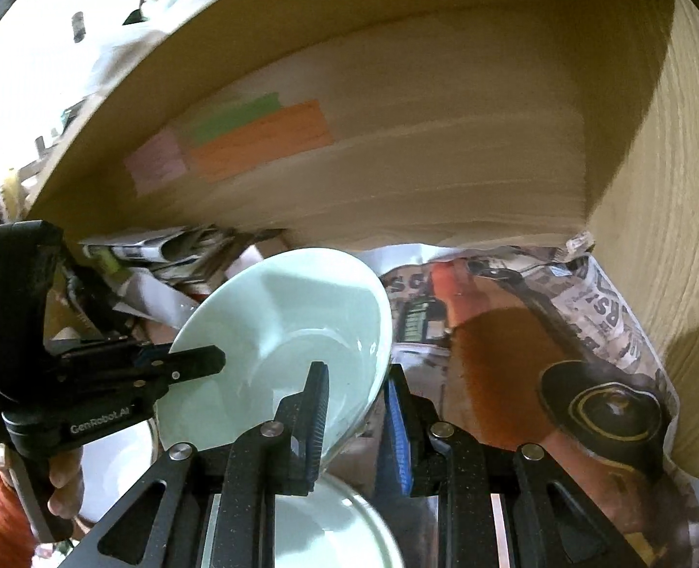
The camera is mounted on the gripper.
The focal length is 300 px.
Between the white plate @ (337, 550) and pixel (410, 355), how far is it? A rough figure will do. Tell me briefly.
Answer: Somewhere around 8 inches.
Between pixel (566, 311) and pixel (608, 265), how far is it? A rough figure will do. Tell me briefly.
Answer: Somewhere around 3 inches.
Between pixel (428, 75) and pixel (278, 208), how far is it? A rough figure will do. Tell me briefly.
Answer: Somewhere around 10 inches.
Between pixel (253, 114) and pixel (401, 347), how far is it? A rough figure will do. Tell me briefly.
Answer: Somewhere around 13 inches.
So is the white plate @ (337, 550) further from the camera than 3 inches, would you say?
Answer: yes
